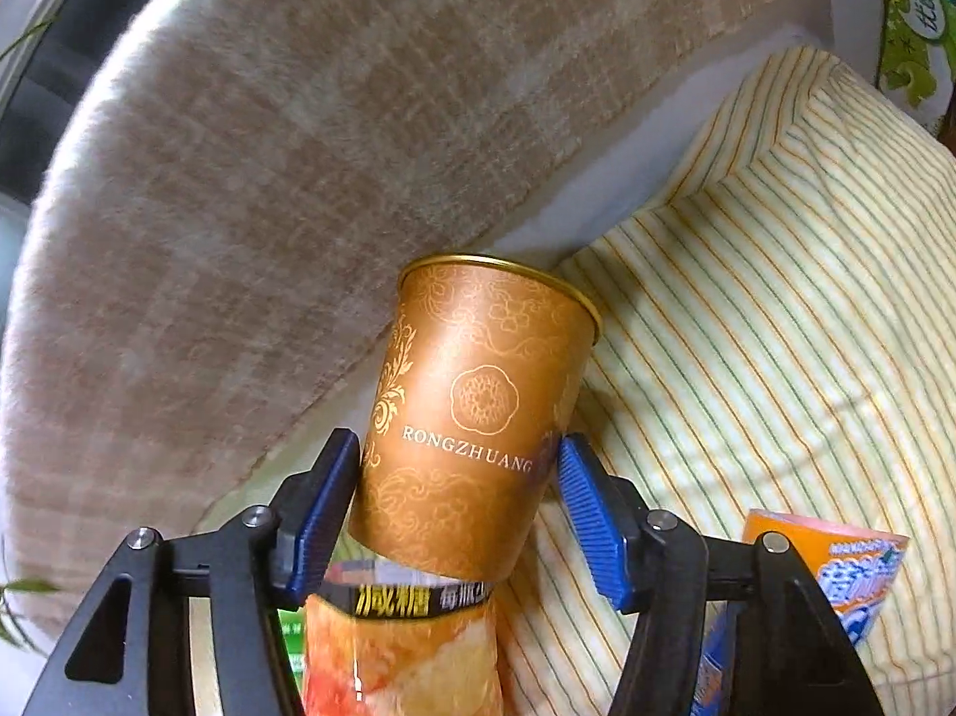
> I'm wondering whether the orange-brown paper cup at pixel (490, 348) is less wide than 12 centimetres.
Yes
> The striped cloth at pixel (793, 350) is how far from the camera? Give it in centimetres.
About 10.0 centimetres
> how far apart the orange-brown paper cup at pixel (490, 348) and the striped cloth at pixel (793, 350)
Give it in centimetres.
About 10.0 centimetres
